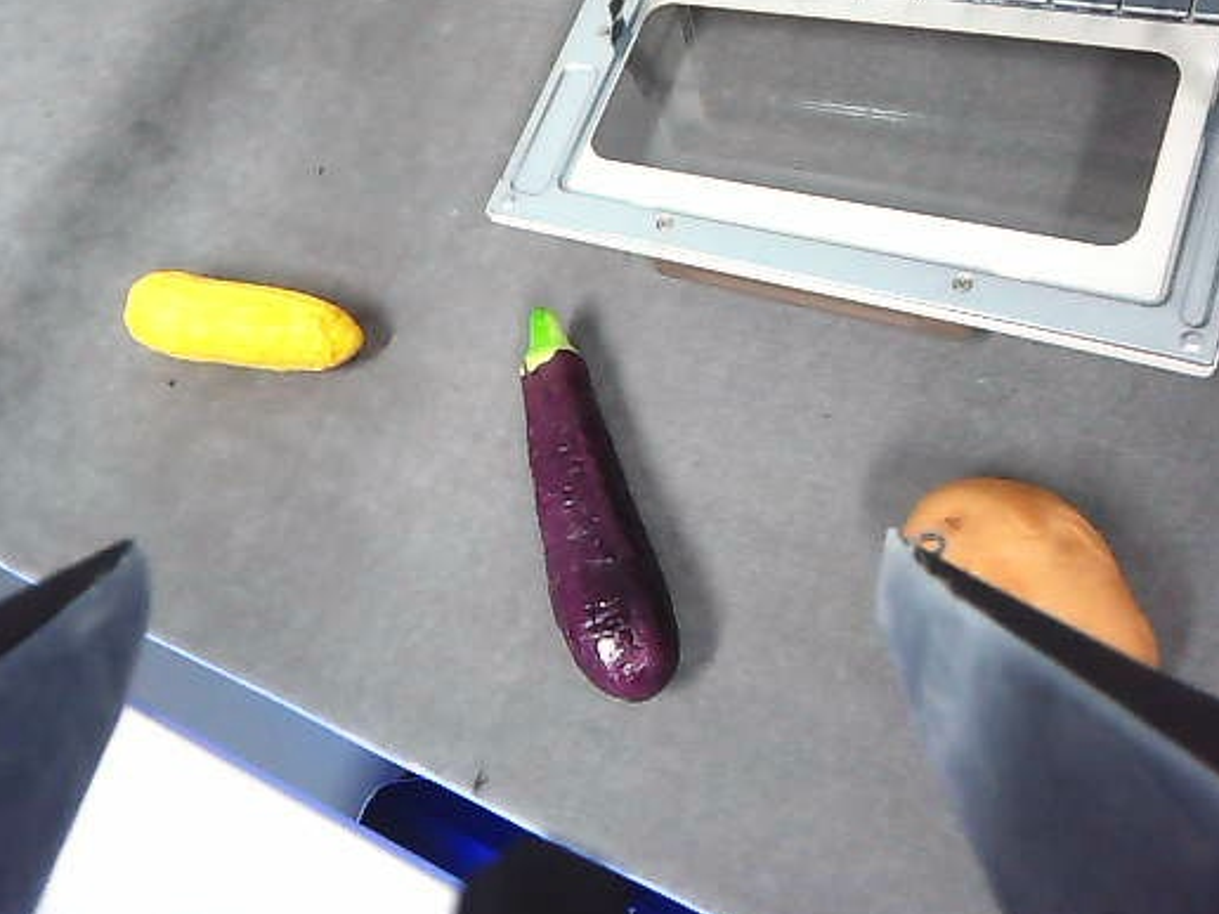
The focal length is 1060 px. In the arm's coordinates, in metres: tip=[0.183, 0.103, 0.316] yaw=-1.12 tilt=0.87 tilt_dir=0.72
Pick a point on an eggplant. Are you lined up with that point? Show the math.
Eggplant: at (608, 589)
Where the gripper would land if lowered vertically: (765, 784)
Error right in the image ≈ -0.049 m
Error up in the image ≈ 0.065 m
Image right, in the arm's axes = (cos(yaw), sin(yaw)) = (cos(-1.12), sin(-1.12)) = (0.436, -0.900)
Image up, in the arm's axes = (-sin(yaw), cos(yaw)) = (0.900, 0.436)
Move = error right × image right + error up × image up = -0.049 × (0.436, -0.900) + 0.065 × (0.900, 0.436) = (0.037, 0.072) m
Target = tip + move = (0.183, 0.103) + (0.037, 0.072) = (0.220, 0.175) m
Distance to move = √(0.037² + 0.072²) = 0.081 m
Lined up (within 0.02 m)? 0.081 ≥ 0.02, so no
